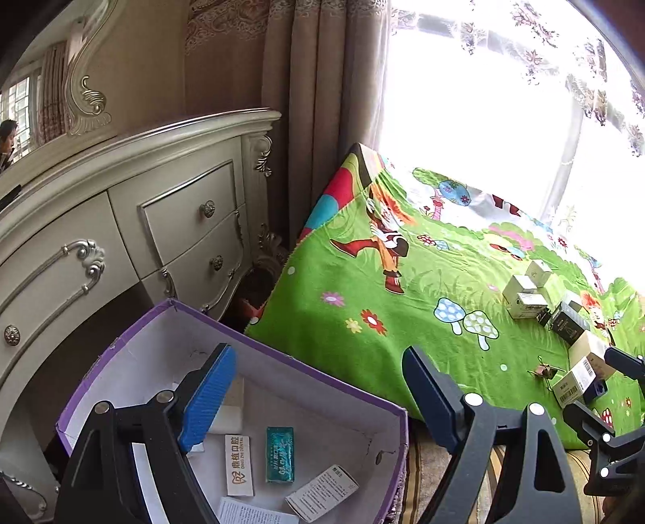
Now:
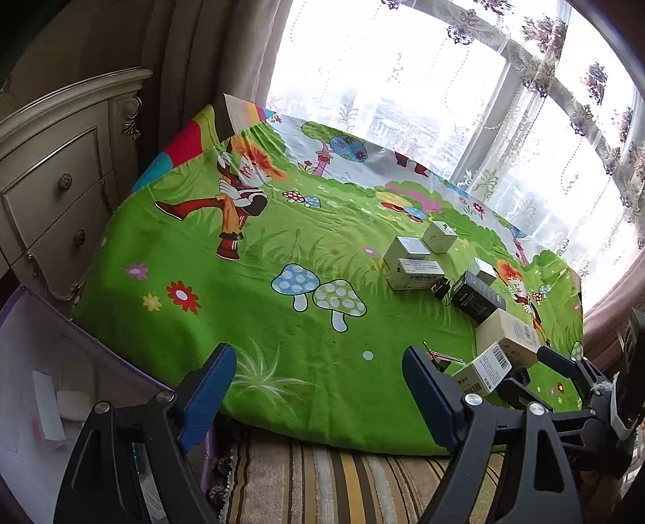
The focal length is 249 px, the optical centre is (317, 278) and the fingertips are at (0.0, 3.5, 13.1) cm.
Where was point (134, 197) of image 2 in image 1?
[315, 234]
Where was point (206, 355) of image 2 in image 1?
[400, 368]
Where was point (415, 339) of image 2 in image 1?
[531, 356]
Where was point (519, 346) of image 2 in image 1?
[600, 359]
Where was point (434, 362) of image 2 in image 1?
[545, 371]
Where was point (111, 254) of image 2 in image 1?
[303, 283]
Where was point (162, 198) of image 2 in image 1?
[334, 237]
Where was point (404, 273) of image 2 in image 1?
[522, 305]
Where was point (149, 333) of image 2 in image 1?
[355, 351]
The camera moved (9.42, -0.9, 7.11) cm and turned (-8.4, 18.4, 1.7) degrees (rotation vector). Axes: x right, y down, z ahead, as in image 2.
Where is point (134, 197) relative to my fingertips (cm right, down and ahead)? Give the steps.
In image 1: (315, 234)
Lens distortion: too large to triangulate
Depth ≈ 19.9 cm
Right of the camera ≈ -19.3 cm
Down from the camera ≈ -8.5 cm
From the fingertips = (right, down, depth) - fingertips = (-19.3, -8.5, 19.9) - (0.0, 3.5, 13.1) = (-19.3, -12.0, 6.8) cm
Is that point where the fingertips would close? no
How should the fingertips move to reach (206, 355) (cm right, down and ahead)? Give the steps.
In image 1: (400, 368)
Lens distortion: too large to triangulate
Depth ≈ 17.5 cm
Right of the camera ≈ -8.8 cm
Down from the camera ≈ 6.0 cm
From the fingertips = (right, down, depth) - fingertips = (-8.8, 6.0, 17.5) - (0.0, 3.5, 13.1) = (-8.8, 2.5, 4.4) cm
Is that point where the fingertips would close? no
